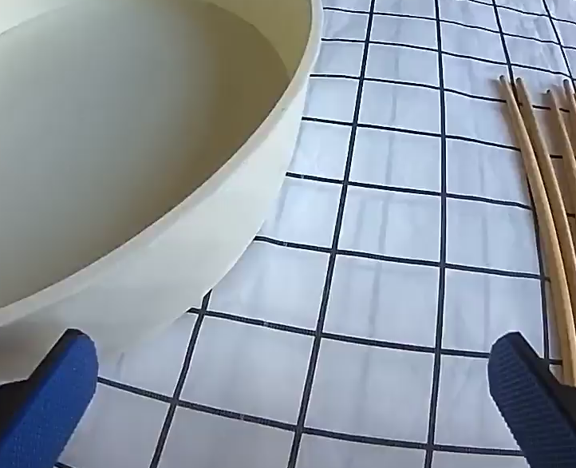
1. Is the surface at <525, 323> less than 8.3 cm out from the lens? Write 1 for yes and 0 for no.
0
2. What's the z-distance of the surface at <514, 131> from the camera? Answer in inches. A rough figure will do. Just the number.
10
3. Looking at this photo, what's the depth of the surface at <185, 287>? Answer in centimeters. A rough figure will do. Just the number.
15
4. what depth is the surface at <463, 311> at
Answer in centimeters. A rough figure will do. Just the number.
19
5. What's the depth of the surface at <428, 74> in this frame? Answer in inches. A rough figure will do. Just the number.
11
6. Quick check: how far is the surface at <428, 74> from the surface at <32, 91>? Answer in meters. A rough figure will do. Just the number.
0.23
